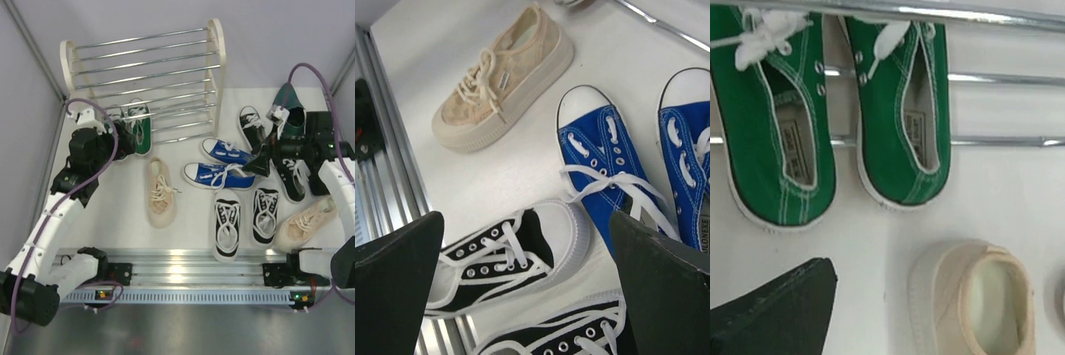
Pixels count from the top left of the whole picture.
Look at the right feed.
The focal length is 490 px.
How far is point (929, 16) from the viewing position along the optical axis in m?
0.236

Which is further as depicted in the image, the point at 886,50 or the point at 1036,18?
the point at 886,50

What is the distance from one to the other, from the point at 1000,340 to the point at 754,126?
207 millimetres

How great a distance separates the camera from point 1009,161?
0.438 m

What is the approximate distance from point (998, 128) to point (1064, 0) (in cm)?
18.4

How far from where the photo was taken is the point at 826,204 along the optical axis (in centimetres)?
32.7

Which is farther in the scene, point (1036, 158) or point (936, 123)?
point (1036, 158)

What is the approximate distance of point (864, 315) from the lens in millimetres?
368

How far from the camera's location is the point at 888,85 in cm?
33.8

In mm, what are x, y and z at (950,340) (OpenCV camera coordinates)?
(41, 107, 313)

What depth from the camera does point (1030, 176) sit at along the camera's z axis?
1.436ft

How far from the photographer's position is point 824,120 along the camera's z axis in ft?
1.088

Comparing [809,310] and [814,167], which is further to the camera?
[814,167]

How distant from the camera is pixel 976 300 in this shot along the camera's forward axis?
322mm

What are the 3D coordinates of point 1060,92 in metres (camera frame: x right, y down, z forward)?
(0.173, -0.086, 0.475)

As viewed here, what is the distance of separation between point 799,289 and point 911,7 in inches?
6.09

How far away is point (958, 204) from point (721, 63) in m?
0.205
